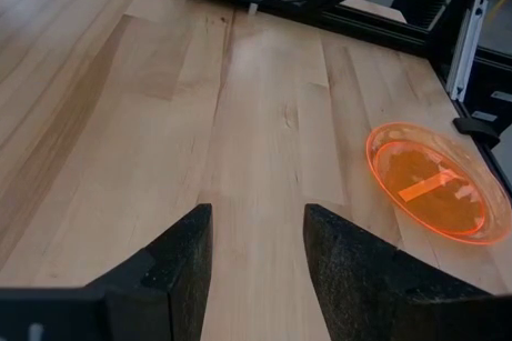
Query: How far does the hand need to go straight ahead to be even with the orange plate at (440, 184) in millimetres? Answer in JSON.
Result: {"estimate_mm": 253}
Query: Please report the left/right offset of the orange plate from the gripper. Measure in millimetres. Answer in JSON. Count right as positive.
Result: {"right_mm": 211}
